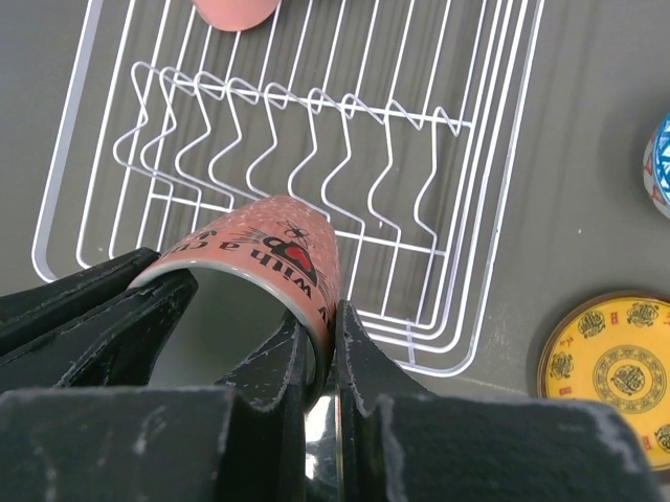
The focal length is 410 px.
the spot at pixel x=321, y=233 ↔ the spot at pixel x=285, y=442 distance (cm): 12.8
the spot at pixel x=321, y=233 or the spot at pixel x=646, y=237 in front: spot at pixel x=321, y=233
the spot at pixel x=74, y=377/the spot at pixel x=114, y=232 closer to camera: spot at pixel x=74, y=377
